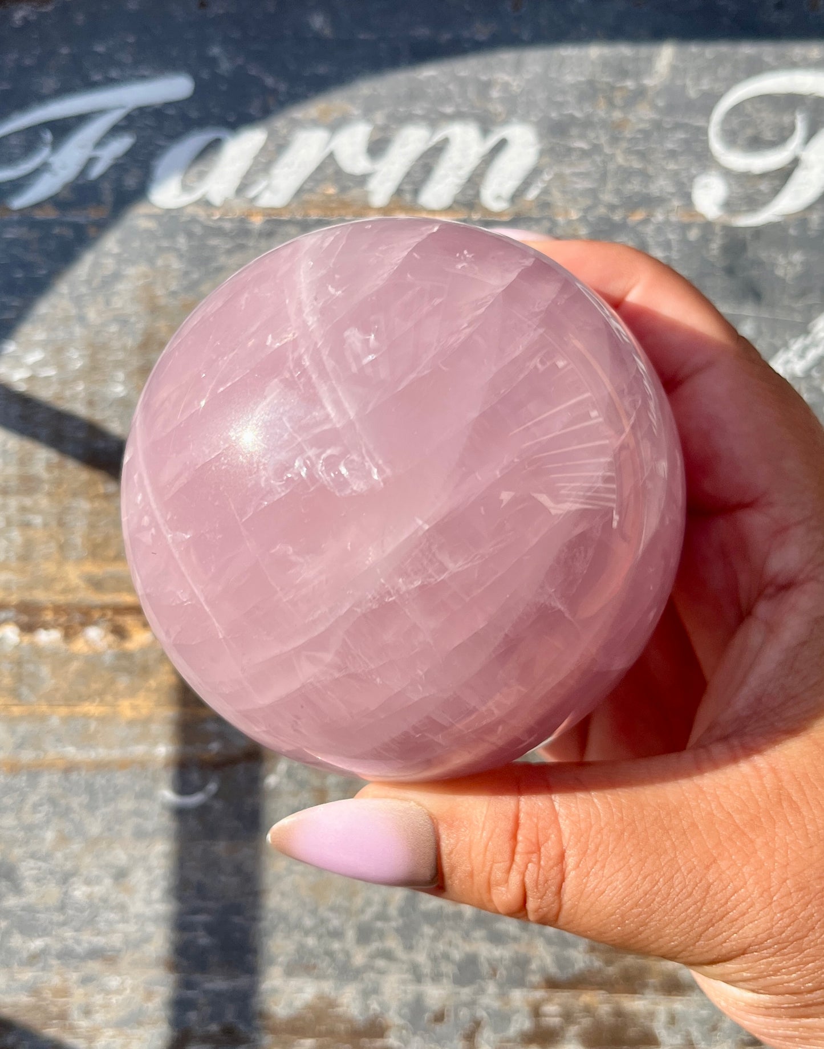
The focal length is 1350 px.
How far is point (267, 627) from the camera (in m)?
0.203
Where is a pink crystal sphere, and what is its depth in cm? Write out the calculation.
Position in the image: (404, 499)
Edge pixels: (123, 474), (681, 529)
Size in pixels = √((681 − 123)² + (529 − 474)²) = 561 px
True size ≈ 8.5 cm
Depth = focal length × true size ÷ size in pixels = 1350 × 8.5 ÷ 561 = 20.5 cm
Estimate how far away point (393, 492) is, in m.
0.196
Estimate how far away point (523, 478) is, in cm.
19.9
